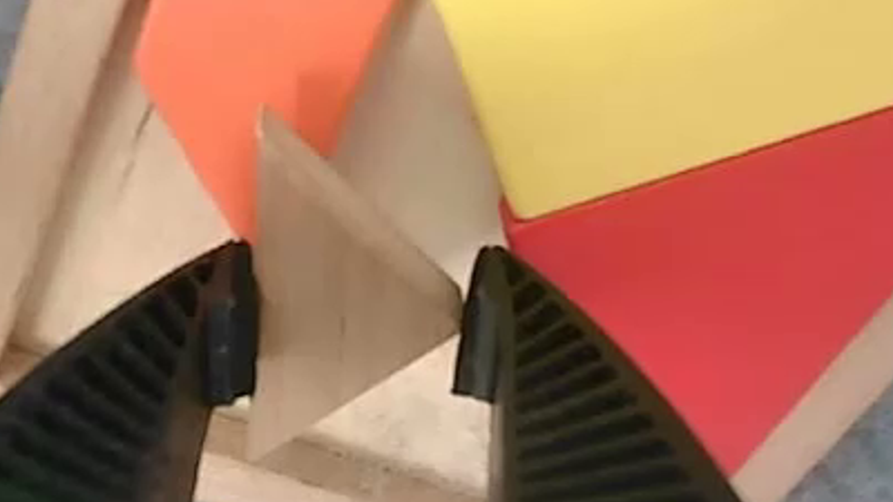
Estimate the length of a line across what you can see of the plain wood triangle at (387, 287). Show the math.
Physical size ≈ 2.3 cm
Opposite edges: (260, 284), (458, 290)
Apparent size = √((458 − 260)² + (290 − 284)²) = 198 px
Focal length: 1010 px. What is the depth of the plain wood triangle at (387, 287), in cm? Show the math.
Distance from the camera = focal length × physical size / apparent size = 1010 × 2.3 / 198 = 11.7 cm
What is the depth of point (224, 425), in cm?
15.5
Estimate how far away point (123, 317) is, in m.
0.107
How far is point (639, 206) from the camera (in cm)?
12.6
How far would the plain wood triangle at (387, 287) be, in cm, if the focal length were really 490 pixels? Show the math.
Distance from the camera = focal length × physical size / apparent size = 490 × 2.3 / 198 = 5.7 cm
